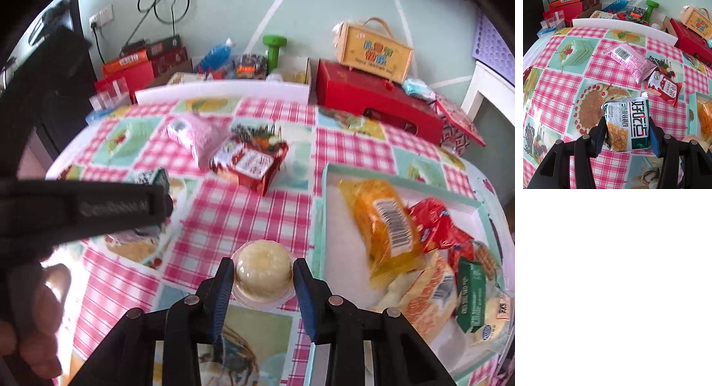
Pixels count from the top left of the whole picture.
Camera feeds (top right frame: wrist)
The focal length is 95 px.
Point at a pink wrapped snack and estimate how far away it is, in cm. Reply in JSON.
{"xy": [630, 59], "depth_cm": 17.7}
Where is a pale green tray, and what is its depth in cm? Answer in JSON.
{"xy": [692, 112], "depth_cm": 17.8}
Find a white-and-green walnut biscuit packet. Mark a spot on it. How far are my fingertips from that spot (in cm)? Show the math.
Where the fingertips would meet: pixel (625, 119), depth ≈ 13.1 cm
White-and-green walnut biscuit packet: pixel (627, 124), depth ≈ 9.4 cm
Forward = object depth − fingertip depth = 9.4 − 13.1 = -3.7 cm
Right of the fingertips ≈ 0.2 cm
Down from the fingertips ≈ -0.4 cm
Straight-line distance = √(forward² + right² + down²) = √((-3.7)² + 0.2² + (-0.4)²) = 3.7 cm
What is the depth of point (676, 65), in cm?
23.5
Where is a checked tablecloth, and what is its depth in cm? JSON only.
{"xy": [564, 84], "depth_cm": 17.2}
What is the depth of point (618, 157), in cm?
13.7
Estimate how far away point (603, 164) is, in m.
0.13
